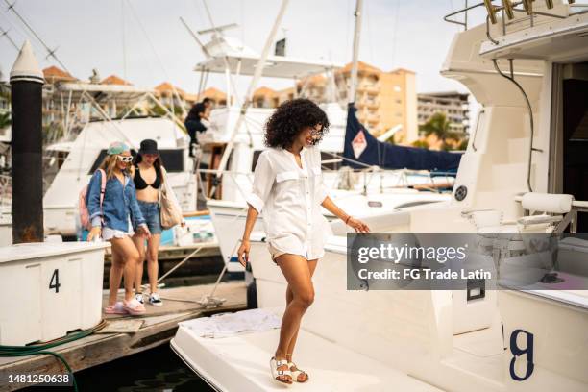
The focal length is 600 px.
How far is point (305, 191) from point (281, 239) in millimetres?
376

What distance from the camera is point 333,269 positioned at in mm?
4766

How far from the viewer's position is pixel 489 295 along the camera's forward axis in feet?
15.8

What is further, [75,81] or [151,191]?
[75,81]

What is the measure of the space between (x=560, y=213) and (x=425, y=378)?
1594mm

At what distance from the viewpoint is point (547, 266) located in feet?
12.9

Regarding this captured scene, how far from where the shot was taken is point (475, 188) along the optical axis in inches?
237

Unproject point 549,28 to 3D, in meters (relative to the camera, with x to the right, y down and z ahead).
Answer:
(1.75, -1.15, 4.12)

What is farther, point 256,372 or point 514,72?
point 514,72

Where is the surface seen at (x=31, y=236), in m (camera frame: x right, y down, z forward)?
(-2.61, 0.41, 5.95)

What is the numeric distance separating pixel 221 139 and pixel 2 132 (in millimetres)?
15294

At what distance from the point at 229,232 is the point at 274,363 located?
7733 millimetres

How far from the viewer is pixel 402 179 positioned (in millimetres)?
14867

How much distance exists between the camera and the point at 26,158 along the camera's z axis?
5895 millimetres

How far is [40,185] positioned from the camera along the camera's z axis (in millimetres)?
6082

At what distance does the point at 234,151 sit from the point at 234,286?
20.9 ft

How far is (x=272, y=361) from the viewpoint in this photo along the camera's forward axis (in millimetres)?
3994

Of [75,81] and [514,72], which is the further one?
[75,81]

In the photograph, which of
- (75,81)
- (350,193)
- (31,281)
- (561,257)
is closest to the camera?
(561,257)

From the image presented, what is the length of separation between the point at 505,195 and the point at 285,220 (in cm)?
323

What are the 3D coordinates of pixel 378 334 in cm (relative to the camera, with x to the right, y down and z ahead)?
(62, 103, 443)

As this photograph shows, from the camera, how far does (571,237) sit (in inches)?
166

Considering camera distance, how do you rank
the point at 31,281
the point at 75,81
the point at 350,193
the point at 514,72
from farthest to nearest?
the point at 75,81 > the point at 350,193 > the point at 514,72 > the point at 31,281
